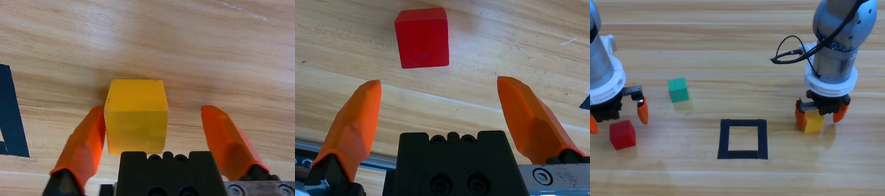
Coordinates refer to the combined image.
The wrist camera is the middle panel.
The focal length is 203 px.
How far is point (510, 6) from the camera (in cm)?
18.1
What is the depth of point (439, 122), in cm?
24.9
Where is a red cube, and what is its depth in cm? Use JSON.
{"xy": [423, 38], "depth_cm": 15.5}
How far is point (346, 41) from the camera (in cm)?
20.0
